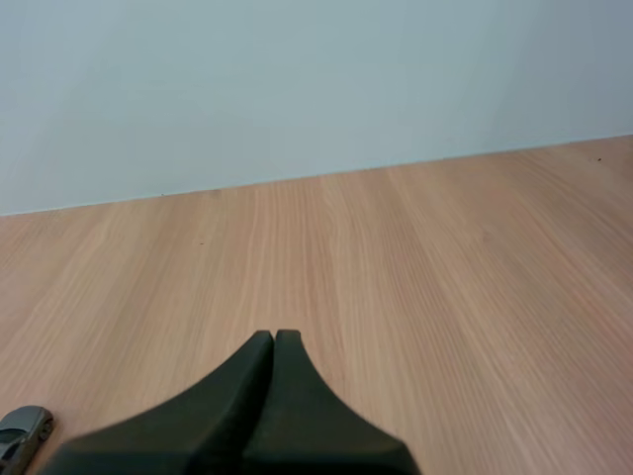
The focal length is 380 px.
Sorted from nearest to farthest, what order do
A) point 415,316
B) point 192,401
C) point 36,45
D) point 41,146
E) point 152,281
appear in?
1. point 192,401
2. point 415,316
3. point 152,281
4. point 36,45
5. point 41,146

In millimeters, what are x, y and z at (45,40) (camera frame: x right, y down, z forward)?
(-269, -198, 374)

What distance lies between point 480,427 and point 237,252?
248 millimetres

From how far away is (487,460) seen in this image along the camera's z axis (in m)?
0.196

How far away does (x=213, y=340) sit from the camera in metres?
0.282

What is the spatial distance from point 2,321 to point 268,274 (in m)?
0.229

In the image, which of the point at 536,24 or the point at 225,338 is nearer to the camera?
the point at 225,338

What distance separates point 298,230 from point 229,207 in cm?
10.1

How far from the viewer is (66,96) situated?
1.332ft

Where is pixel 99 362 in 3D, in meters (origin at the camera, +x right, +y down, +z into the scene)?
(-0.159, 0.088, 0.276)

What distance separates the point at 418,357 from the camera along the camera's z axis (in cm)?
25.1

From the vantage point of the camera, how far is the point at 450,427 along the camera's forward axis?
0.212 metres

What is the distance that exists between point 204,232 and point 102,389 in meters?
0.187

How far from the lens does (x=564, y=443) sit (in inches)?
7.82

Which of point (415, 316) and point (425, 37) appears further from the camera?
point (425, 37)

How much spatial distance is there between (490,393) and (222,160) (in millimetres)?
373

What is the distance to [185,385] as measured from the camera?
0.252 m

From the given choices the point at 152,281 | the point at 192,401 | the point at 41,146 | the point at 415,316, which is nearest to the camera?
the point at 192,401

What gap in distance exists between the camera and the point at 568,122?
18.69 inches

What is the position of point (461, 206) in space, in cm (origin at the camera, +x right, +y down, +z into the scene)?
(14.6, -3.6, 39.3)

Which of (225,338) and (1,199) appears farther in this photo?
(1,199)

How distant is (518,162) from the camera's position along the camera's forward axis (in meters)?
0.454

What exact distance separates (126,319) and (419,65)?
1.266 feet
